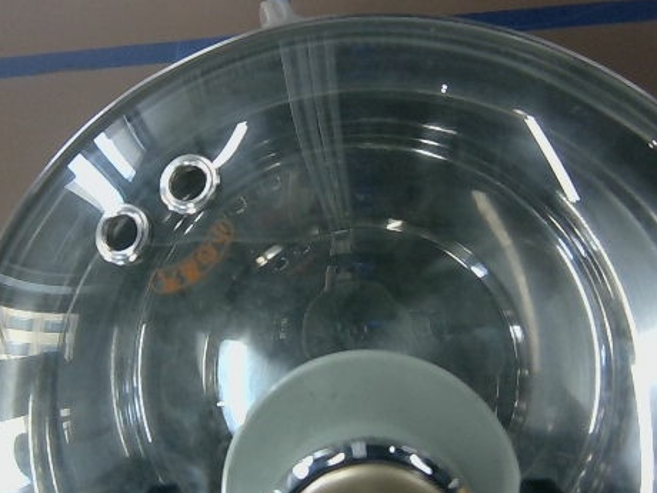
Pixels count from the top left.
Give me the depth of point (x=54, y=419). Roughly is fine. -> It's about 21 centimeters away.
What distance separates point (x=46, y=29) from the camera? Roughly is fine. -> Looks like 32 centimeters.
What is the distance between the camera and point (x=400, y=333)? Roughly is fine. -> Around 27 centimeters.
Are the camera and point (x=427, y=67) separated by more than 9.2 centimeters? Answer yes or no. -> yes
